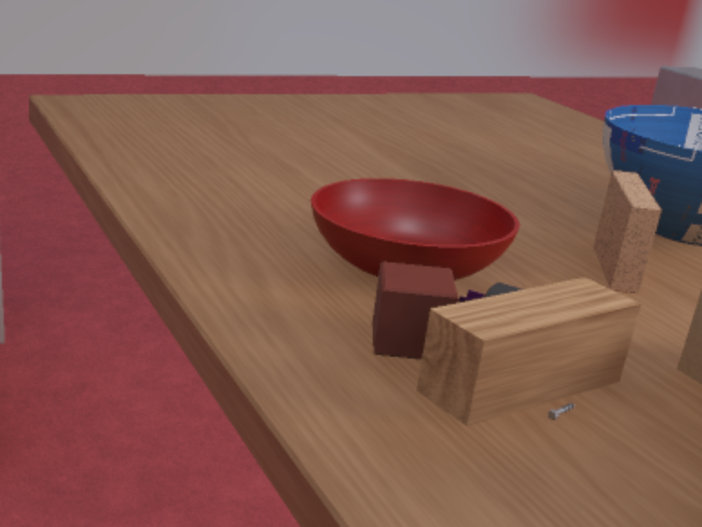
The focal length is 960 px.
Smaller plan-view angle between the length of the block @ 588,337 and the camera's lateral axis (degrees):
36
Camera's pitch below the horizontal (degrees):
21
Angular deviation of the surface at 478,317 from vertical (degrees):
90
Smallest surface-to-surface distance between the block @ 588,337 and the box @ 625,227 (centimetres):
11.6
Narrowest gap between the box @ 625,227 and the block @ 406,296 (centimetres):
15.5
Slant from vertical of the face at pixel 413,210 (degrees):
36
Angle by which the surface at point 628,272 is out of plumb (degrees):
0
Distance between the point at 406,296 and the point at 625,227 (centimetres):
20.6
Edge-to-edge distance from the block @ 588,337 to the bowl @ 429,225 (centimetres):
7.2
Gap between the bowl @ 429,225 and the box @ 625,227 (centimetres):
6.9
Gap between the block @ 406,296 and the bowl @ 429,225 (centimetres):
3.1
